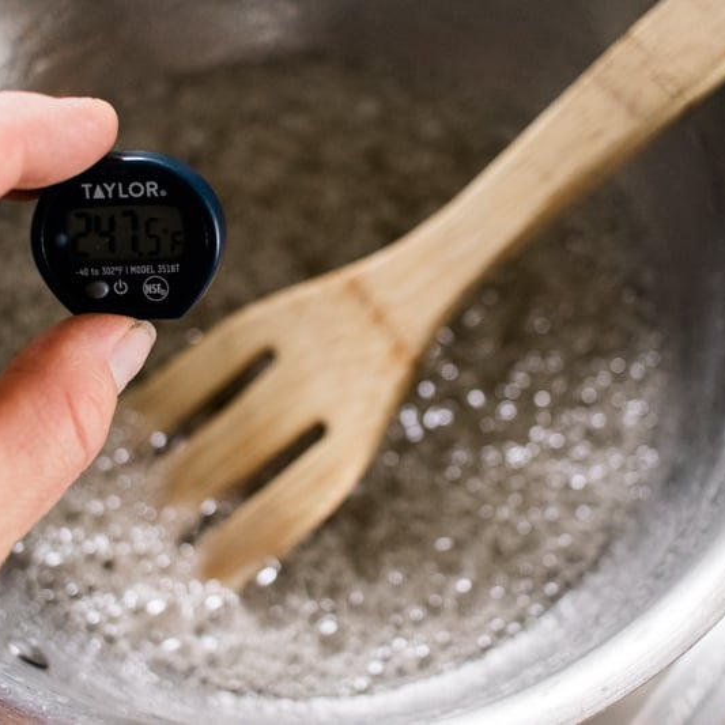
More than 5 cm wide: is that true of the digital pocket thermometer near [129, 237]?
Answer:
no
Give me the depth of the slotted wooden spoon head near [276, 411]. (in cm) Round it.
Answer:
40 cm
Looking at the slotted wooden spoon head near [276, 411], how wide is it in cm? Round it.
Answer:
5 cm
